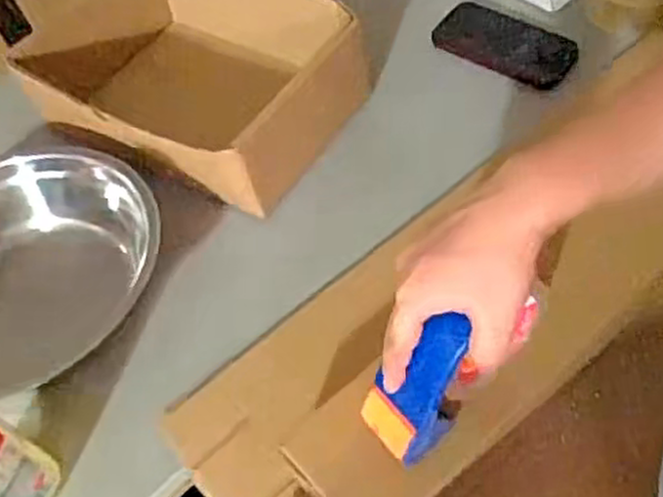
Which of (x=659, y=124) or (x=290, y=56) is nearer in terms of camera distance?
(x=659, y=124)

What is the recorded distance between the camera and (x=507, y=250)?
1.373 feet

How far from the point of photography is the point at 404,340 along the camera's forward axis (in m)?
0.461

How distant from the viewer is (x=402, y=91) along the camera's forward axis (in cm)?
81.7

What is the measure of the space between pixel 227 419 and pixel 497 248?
1.000ft

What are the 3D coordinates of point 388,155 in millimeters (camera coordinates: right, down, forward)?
(61, -99, 785)

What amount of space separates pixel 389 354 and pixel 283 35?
18.47 inches

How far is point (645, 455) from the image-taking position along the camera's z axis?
547mm

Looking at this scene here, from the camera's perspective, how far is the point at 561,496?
550 mm

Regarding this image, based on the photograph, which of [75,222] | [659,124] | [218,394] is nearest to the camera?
[659,124]

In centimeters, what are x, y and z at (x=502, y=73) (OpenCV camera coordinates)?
(19.3, -19.7, 81.2)

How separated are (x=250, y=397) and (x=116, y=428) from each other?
10.4 cm

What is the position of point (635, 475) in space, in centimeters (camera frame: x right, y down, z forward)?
(22.5, 16.8, 54.3)

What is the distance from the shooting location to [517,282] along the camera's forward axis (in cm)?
42.2

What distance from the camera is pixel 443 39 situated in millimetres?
843

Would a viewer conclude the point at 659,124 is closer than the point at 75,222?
Yes

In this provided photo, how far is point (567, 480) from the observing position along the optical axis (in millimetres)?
555

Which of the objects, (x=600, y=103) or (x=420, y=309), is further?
(x=600, y=103)

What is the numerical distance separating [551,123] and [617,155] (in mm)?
387

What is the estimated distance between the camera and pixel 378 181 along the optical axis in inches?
30.59

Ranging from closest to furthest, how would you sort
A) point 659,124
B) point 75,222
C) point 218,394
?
point 659,124, point 218,394, point 75,222

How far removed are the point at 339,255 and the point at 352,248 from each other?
16 millimetres

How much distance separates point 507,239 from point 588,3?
20.29 inches
